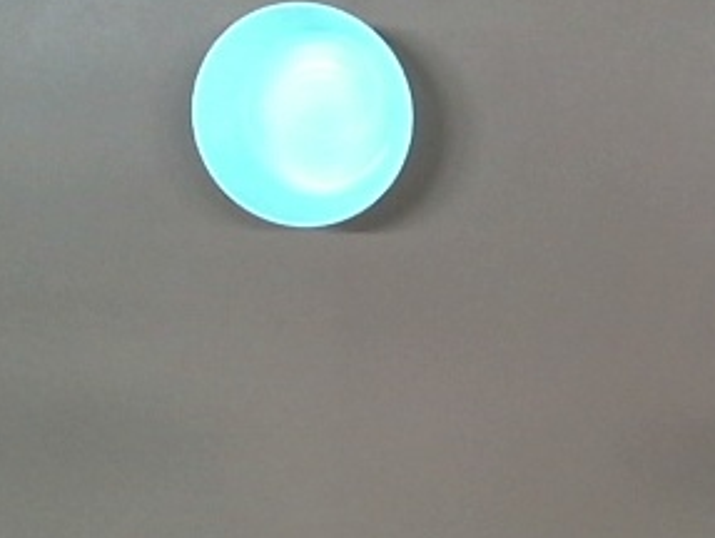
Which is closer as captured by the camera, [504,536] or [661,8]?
[661,8]

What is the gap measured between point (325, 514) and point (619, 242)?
24.7 cm

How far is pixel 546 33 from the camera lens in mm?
533

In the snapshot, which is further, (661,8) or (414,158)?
(414,158)

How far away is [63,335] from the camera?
2.037 feet

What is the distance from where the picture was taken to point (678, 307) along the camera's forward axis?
54.5cm

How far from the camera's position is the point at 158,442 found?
2.040 feet

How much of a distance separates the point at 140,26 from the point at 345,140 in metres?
0.136

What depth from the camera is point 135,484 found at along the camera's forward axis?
0.630m

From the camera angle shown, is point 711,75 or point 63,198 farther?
point 63,198

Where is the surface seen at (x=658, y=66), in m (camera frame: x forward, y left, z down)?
(0.524, -0.170, -0.115)

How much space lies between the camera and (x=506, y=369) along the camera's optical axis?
0.572m

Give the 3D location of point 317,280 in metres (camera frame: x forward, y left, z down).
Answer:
(0.584, 0.022, 0.006)

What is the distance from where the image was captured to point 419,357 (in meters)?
0.580

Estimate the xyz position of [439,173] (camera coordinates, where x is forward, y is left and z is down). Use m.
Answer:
(0.559, -0.049, -0.056)

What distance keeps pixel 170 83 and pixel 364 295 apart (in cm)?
16.7

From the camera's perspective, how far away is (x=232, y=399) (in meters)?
0.608

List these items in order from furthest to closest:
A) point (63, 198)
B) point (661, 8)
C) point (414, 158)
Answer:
point (63, 198), point (414, 158), point (661, 8)

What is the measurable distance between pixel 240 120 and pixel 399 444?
0.214 meters

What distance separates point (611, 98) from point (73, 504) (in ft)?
1.365

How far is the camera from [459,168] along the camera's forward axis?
55.6 cm

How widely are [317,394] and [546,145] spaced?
0.204 meters

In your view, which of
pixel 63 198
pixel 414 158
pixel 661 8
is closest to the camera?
pixel 661 8
